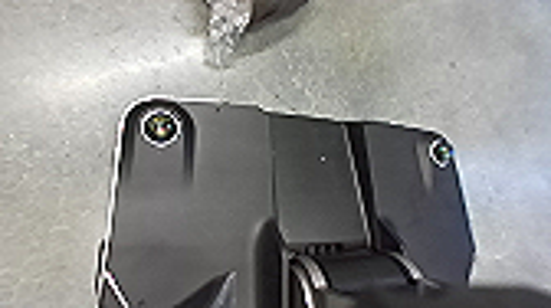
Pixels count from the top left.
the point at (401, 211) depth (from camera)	55 centimetres.
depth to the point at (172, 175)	42 centimetres.
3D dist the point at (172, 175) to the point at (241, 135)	12 centimetres.
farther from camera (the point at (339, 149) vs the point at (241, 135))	The point at (339, 149).
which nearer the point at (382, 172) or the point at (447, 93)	The point at (382, 172).
